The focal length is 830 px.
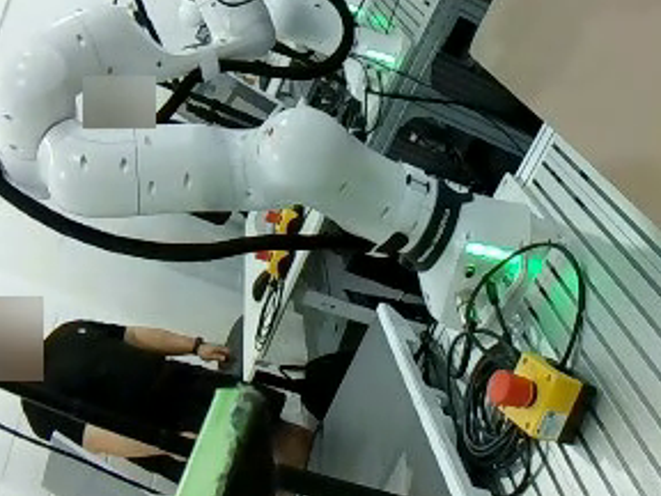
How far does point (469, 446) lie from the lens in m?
1.00

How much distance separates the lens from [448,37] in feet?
7.43

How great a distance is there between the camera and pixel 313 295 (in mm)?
2294

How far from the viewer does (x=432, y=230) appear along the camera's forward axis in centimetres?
107.2

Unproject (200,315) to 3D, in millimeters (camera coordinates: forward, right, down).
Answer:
(4799, -761, 396)

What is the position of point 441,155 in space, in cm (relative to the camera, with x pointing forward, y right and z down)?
(241.8, 32.6, -27.3)

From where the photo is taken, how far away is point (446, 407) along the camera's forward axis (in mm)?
1130

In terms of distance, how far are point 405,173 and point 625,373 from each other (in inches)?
15.64

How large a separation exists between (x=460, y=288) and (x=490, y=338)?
0.259ft

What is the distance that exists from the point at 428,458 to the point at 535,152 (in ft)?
1.55

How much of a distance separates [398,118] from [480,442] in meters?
1.33

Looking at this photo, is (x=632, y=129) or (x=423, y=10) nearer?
(x=632, y=129)

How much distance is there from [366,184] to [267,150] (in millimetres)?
137

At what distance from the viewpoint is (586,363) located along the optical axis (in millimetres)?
895

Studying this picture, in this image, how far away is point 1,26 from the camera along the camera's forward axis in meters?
4.56

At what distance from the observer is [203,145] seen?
3.146ft

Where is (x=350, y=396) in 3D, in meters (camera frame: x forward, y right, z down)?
(1.442, 0.030, 0.259)

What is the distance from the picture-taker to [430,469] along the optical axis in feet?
3.42

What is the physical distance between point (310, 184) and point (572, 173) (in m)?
0.36
